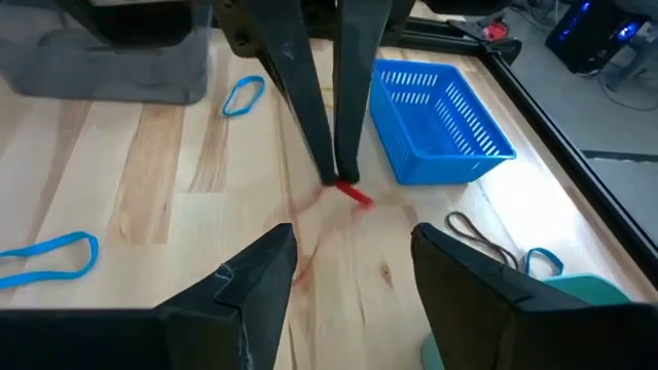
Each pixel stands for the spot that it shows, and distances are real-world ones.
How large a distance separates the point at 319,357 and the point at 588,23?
3403 millimetres

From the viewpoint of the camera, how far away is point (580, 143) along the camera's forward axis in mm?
1999

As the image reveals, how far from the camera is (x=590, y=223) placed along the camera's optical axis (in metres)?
0.362

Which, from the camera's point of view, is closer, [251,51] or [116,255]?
[251,51]

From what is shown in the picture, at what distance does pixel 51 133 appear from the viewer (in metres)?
0.294

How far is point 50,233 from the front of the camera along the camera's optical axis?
24.0 centimetres

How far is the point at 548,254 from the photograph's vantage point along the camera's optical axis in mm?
318

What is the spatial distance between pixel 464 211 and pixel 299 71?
27.9 cm

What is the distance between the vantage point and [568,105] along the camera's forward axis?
227.9 cm

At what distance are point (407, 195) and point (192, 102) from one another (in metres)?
0.243

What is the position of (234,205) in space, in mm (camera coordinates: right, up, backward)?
(-79, -19, -287)

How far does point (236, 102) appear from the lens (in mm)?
369

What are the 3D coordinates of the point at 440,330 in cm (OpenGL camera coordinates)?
(2.9, -3.8, -8.6)

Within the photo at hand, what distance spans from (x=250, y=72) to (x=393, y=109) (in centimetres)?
18.9

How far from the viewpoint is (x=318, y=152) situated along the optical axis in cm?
11.0

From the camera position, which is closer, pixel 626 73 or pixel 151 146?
pixel 151 146

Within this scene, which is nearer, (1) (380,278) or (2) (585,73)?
(1) (380,278)

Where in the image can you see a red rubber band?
(352, 193)
